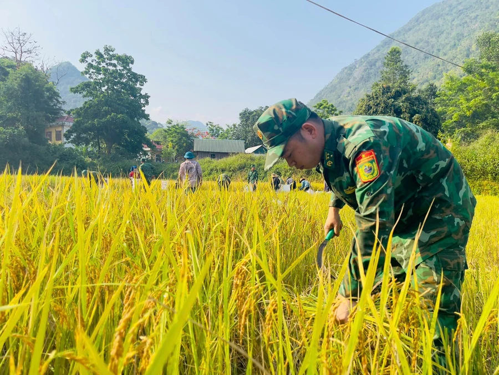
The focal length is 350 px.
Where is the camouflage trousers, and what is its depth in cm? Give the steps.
Position in the image: (432, 286)
Opposite edges: (428, 258), (453, 329)
Apparent size = sqrt((453 - 428)^2 + (329 - 258)^2) = 75 px
Real size ≈ 26.5 cm
Distance from the camera = focal length * real size / apparent size = 350 * 26.5 / 75 = 123.7 cm
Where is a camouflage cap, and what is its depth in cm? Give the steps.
Position in the image: (280, 126)
Opposite edges: (265, 169), (295, 99)
Apparent size = sqrt((295 - 265)^2 + (169 - 99)^2) = 76 px
Real size ≈ 30.2 cm
Distance from the camera = focal length * real size / apparent size = 350 * 30.2 / 76 = 139.1 cm
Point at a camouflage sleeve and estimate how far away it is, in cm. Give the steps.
Position in the image: (371, 205)
Opposite edges: (357, 296), (380, 138)
Apparent size = sqrt((380 - 357)^2 + (296 - 138)^2) = 160 px
Real size ≈ 52.4 cm
Distance from the camera = focal length * real size / apparent size = 350 * 52.4 / 160 = 114.6 cm
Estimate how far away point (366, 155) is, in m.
1.16
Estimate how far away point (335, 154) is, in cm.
134.3
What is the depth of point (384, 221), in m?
1.09
